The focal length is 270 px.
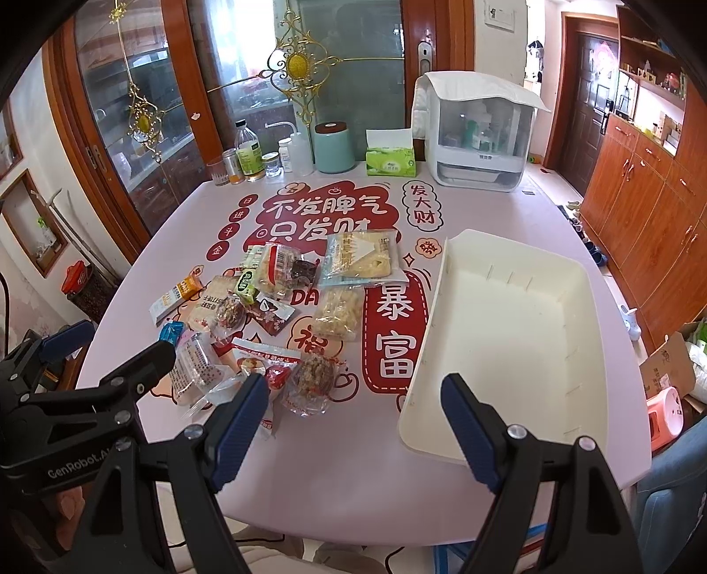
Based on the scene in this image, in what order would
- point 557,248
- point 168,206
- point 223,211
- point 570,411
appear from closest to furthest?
point 570,411 → point 557,248 → point 223,211 → point 168,206

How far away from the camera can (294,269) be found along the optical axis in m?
0.424

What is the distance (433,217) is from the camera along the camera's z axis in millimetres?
527

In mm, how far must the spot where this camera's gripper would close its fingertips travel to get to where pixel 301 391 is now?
200

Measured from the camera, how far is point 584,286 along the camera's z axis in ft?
0.981

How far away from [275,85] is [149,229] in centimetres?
98.1

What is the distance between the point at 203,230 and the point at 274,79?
1.575ft

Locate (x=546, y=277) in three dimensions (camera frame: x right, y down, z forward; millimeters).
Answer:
(313, -44, 358)

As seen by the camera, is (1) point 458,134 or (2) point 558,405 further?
(1) point 458,134

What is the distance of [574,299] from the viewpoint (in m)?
0.327

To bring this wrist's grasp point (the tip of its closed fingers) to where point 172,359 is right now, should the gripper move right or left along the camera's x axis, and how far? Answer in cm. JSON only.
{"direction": "left", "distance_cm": 10.1}

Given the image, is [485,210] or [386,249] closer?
[386,249]

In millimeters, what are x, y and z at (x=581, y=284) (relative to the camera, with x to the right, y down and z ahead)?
(353, -31, 310)

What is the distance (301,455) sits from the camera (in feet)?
0.913

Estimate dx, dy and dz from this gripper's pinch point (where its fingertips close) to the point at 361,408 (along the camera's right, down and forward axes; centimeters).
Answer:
(0.7, 9.0, 18.1)

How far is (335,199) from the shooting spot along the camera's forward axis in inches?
23.50

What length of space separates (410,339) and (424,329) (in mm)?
27

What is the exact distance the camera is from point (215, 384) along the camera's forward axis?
0.308 metres

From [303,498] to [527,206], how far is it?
2.443 feet

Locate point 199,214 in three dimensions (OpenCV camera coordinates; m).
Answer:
(-0.438, -0.252, 0.641)

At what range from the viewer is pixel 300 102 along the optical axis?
0.604 m

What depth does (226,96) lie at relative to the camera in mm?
573

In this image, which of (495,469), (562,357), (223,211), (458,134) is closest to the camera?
(495,469)

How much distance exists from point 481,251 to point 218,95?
855mm

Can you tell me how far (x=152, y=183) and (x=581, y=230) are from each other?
118.36 inches

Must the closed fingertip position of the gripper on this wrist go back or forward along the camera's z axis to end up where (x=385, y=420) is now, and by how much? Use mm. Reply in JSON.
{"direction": "forward", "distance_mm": 170}
